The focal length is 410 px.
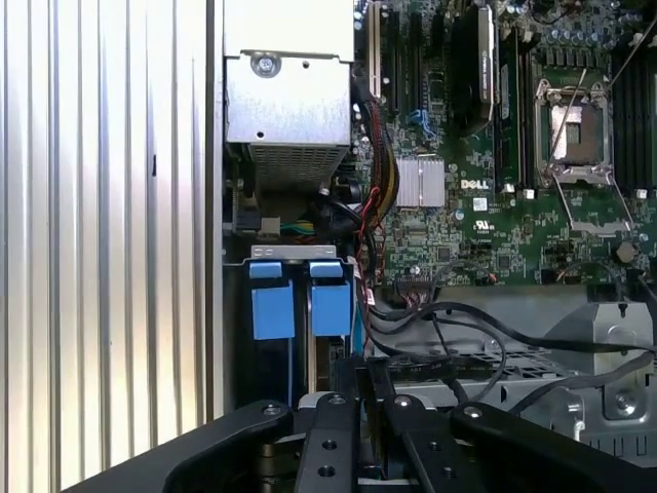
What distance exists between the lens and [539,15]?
37.3cm

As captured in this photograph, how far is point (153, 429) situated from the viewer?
1.118 feet

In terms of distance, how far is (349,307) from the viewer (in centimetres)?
21.3

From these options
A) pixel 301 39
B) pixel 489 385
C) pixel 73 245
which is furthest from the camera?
pixel 73 245

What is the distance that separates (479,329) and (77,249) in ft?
1.173

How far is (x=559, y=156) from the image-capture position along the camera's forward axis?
377mm

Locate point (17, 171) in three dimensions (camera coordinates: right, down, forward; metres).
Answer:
(-0.255, -0.067, 0.330)

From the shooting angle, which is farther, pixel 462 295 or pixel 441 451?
pixel 462 295

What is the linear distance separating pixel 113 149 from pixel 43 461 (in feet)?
0.862

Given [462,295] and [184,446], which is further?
[462,295]

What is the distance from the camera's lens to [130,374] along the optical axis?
34.0 centimetres

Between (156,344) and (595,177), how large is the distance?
0.423 metres

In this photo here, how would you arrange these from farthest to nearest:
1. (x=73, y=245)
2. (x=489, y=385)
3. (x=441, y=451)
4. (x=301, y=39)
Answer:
(x=73, y=245), (x=489, y=385), (x=301, y=39), (x=441, y=451)

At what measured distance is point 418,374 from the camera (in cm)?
29.9

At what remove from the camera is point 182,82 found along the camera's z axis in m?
0.356

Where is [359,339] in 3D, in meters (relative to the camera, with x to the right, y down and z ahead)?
(0.022, 0.060, 0.280)

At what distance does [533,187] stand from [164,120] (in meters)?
0.331

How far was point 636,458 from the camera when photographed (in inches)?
11.64

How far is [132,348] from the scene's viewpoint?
0.341 m

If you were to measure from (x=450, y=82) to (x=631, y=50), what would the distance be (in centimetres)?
18.8

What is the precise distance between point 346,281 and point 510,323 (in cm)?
24.0

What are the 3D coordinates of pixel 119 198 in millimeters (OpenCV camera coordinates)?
(-177, -45, 344)

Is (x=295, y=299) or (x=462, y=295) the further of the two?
(x=462, y=295)
